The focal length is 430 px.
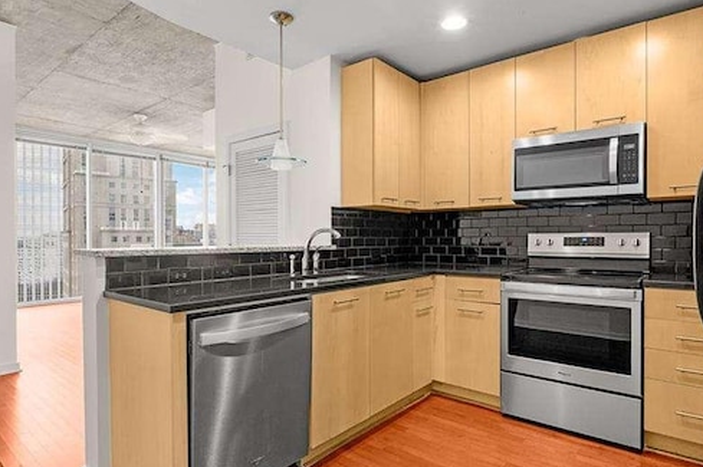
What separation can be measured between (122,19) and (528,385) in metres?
4.04

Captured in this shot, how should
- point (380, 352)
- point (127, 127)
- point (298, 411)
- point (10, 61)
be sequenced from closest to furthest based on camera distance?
point (298, 411), point (380, 352), point (10, 61), point (127, 127)

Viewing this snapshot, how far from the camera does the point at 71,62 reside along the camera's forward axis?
437 cm

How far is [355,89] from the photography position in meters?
3.09

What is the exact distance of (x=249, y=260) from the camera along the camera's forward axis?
8.83 feet

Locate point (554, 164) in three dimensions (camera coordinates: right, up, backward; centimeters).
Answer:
(136, 46, -276)

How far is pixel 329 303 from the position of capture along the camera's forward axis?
228cm

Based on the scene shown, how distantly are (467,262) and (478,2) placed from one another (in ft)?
6.60

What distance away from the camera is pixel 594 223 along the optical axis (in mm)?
2893

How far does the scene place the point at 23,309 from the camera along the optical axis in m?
6.62

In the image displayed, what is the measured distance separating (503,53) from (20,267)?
7.46m

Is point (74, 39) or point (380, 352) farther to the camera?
point (74, 39)

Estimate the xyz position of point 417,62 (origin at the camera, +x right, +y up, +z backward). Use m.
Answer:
(0.51, 1.32, -3.20)

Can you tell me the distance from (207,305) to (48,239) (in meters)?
6.71

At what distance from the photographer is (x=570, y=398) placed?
97.3 inches

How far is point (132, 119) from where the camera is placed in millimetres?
6410

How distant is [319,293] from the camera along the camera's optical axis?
2.23 m

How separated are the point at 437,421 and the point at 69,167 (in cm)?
715

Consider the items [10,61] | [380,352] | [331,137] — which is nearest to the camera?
[380,352]

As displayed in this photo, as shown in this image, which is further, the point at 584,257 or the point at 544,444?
the point at 584,257

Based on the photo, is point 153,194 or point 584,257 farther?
point 153,194

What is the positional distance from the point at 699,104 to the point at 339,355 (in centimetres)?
245

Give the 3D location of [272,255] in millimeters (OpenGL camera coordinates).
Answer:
(-511, -135, -2845)
